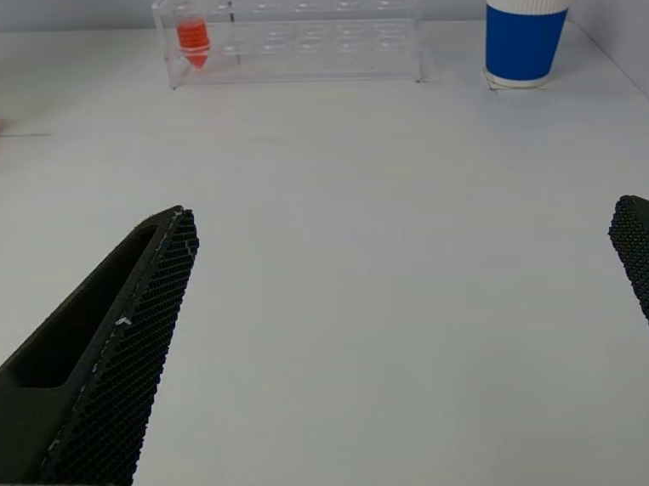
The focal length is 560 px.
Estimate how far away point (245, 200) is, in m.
0.374
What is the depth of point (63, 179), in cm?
40.1
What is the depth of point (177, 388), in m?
0.258
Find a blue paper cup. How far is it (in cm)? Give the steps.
Location: (525, 8)
Opposite edges: (486, 25), (562, 25)
Apparent span = 562 - 486 = 76 px
Real span ≈ 6.3 cm
Depth = focal length × real span / apparent span = 560 × 6.3 / 76 = 46.4 cm
